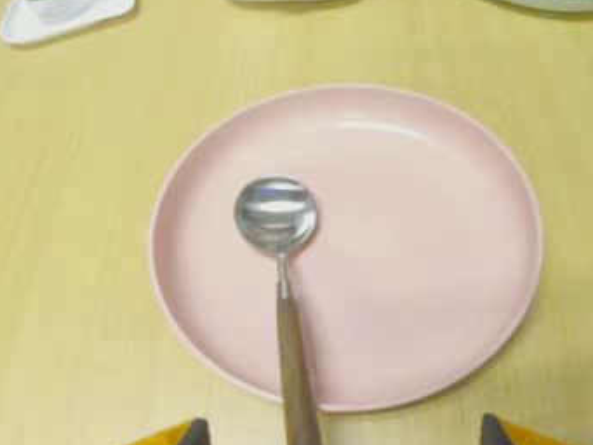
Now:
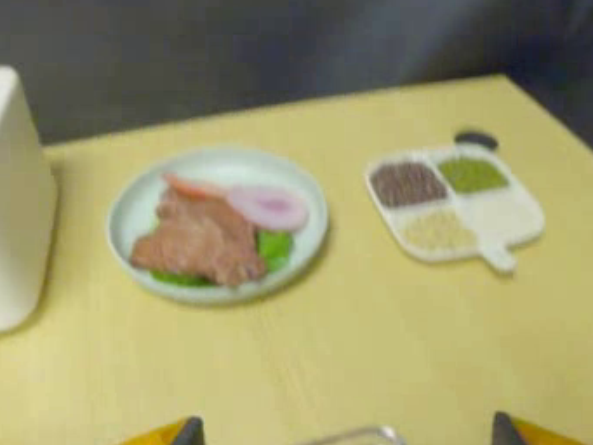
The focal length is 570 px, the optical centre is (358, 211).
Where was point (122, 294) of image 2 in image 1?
out of view
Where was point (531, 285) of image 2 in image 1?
out of view
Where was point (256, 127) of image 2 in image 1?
out of view
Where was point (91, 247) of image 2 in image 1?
out of view
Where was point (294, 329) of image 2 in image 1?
out of view
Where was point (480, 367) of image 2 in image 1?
out of view
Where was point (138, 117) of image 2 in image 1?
out of view
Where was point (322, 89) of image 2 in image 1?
out of view
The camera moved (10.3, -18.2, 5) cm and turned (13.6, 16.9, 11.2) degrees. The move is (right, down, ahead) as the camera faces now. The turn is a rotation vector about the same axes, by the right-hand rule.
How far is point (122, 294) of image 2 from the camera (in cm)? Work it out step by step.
Match in image 1: out of view, so can't triangulate
Depth ≈ 45.9 cm
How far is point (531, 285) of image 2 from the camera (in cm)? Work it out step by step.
Match in image 1: out of view, so can't triangulate
Depth ≈ 51.3 cm
